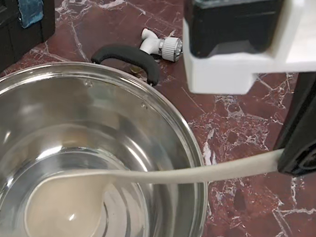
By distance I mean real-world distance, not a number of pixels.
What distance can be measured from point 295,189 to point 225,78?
36.0 centimetres

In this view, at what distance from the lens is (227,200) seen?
1.383 feet

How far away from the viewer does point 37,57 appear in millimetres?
524

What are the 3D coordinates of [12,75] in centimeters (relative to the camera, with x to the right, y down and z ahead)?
(-16.6, -4.6, 32.6)

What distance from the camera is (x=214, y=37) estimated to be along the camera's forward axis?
0.401ft

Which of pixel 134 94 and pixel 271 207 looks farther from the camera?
pixel 271 207

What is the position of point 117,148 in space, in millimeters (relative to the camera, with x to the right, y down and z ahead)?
(-57, 36, 412)

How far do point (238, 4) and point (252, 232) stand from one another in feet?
1.124

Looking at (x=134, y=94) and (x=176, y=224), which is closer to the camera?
(x=176, y=224)

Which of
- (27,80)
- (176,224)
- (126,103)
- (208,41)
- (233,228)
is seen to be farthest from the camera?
(233,228)

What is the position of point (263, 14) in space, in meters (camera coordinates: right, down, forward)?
(0.036, -0.035, 0.117)

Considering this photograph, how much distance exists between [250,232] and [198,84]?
31.0cm

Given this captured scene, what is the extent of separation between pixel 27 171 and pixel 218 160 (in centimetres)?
26.1

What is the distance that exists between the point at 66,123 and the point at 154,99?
0.123m

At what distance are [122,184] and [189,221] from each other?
13.5cm

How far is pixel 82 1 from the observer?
0.651 metres

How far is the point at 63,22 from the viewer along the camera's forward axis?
0.596 metres

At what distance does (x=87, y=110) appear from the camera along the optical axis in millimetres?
385

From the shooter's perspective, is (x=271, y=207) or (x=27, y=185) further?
(x=271, y=207)

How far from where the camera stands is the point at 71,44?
0.558 m

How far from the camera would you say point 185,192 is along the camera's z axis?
1.036 ft

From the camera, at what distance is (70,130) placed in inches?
15.69

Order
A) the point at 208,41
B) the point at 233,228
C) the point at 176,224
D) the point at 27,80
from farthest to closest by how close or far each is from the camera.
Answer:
the point at 233,228 > the point at 27,80 > the point at 176,224 > the point at 208,41
